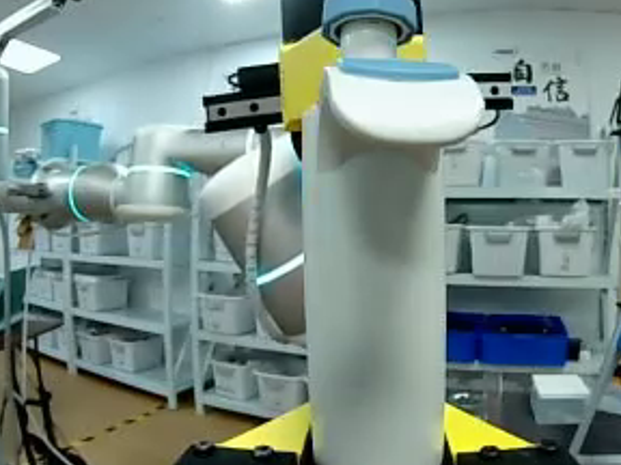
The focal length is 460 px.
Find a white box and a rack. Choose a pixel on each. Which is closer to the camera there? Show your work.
White box: pixel (497, 246), depth: about 203.9 cm
Rack: pixel (167, 300), depth: about 258.6 cm
Compare the depths: 203.9 < 258.6
Closer to the camera: white box
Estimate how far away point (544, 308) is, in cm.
256.3
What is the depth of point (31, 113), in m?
3.923
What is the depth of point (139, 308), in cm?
324.3
